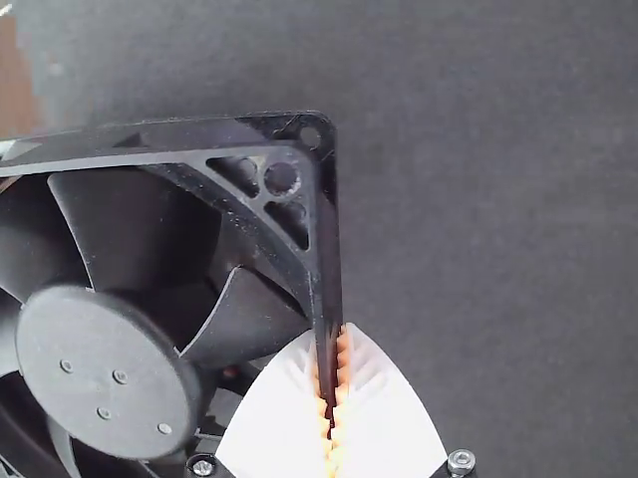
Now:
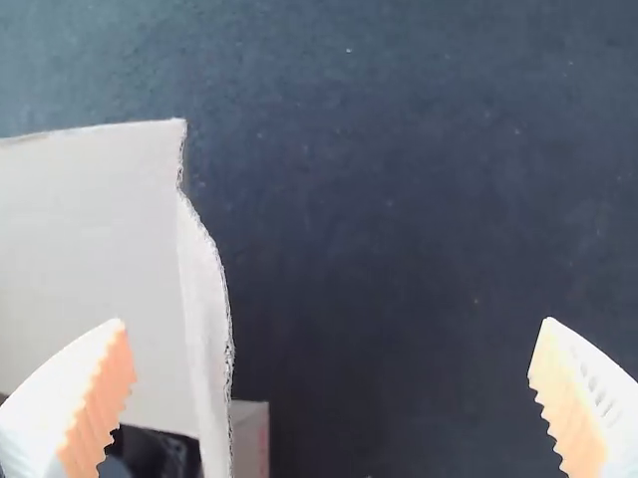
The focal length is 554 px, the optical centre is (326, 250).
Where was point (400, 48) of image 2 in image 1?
out of view
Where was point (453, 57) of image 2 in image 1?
out of view
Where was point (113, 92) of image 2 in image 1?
[39, 24]
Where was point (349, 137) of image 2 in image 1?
out of view
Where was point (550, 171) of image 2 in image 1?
out of view
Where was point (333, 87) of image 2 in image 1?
out of view
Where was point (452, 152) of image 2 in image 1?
out of view
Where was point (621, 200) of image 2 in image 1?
out of view
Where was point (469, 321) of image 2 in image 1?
[306, 70]
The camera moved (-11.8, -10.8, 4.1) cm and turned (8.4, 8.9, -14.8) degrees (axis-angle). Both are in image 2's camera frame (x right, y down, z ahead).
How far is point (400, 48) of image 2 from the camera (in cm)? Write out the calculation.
Same point in image 1: out of view, so can't triangulate
Depth ≈ 31.7 cm
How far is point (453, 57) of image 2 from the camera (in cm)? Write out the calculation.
Same point in image 1: out of view, so can't triangulate
Depth ≈ 31.2 cm
